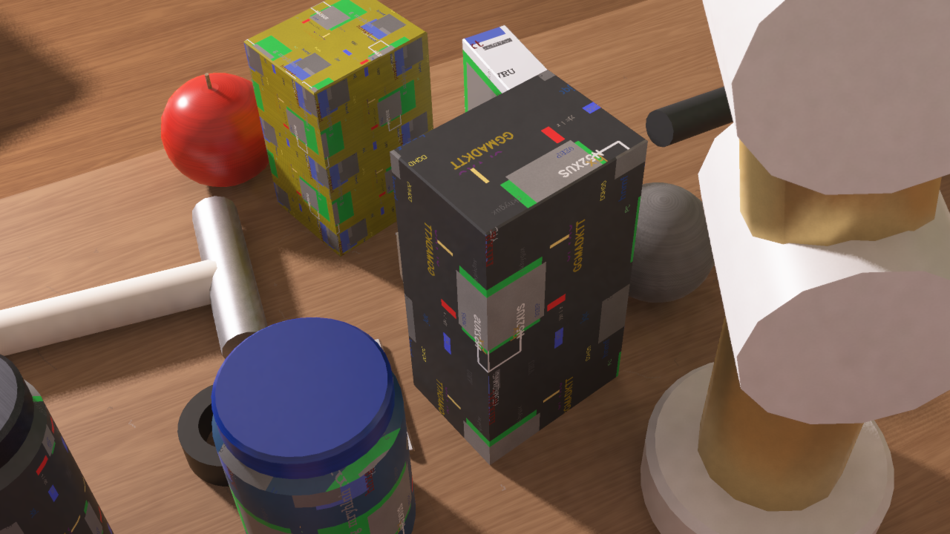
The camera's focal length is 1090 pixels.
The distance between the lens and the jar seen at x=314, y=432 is forty-three centimetres.
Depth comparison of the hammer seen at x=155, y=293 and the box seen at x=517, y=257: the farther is the hammer.
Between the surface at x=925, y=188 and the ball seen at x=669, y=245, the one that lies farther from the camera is the ball seen at x=669, y=245.
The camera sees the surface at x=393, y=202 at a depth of sixty-five centimetres.
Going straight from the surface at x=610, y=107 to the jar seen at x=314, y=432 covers thirty-eight centimetres.
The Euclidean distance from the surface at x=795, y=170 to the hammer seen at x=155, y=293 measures thirty-nine centimetres.
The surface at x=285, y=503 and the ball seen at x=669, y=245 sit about twenty-five centimetres from each other.
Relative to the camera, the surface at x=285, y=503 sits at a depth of forty-four centimetres.
